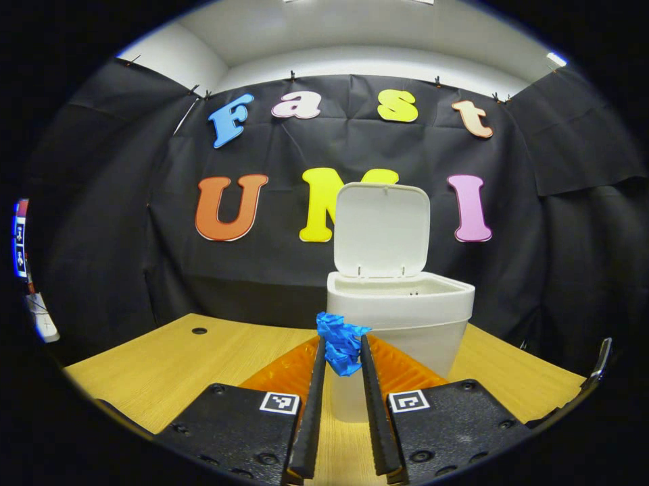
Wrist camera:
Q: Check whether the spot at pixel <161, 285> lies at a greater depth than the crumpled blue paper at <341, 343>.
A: Yes
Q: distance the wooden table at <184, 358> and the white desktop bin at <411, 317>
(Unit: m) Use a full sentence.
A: The real-world distance between the wooden table at <184, 358> and the white desktop bin at <411, 317> is approximately 0.512 m.
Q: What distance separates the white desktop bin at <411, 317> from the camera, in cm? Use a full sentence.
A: The white desktop bin at <411, 317> has a depth from the camera of 19.4 cm.
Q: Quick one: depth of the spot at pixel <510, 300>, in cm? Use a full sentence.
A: From where the picture was taken, the spot at pixel <510, 300> is about 57.5 cm away.
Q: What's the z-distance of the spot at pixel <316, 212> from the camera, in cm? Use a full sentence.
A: The camera sees the spot at pixel <316, 212> at a depth of 70.9 cm.
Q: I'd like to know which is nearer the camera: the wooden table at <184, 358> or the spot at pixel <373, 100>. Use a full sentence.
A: Of the two, the wooden table at <184, 358> and the spot at pixel <373, 100>, the one nearest the camera is the wooden table at <184, 358>.
